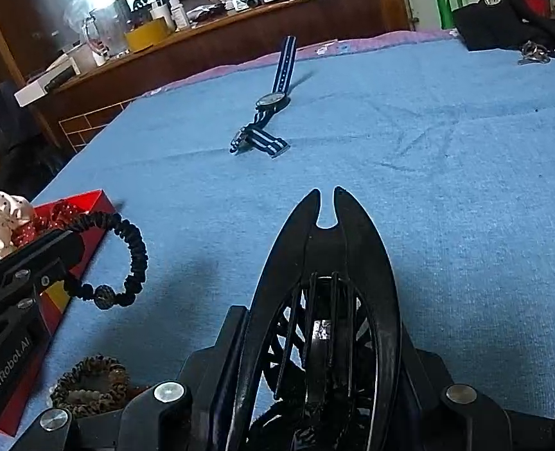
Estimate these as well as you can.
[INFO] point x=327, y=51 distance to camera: 0.60 meters
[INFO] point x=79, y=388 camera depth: 0.23 meters
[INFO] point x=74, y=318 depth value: 0.29 meters
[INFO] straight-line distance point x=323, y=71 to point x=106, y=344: 0.45 meters
